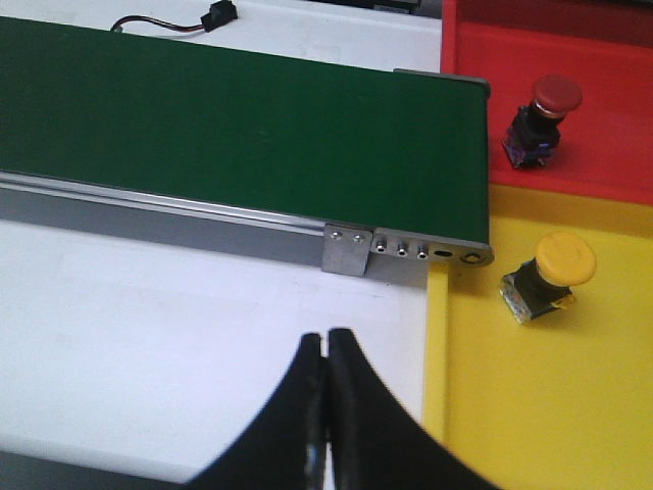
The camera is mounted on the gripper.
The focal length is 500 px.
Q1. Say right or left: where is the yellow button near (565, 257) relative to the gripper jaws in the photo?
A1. right

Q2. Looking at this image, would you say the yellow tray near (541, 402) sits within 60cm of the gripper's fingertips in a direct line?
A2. Yes

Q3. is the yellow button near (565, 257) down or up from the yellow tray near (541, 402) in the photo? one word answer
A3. up

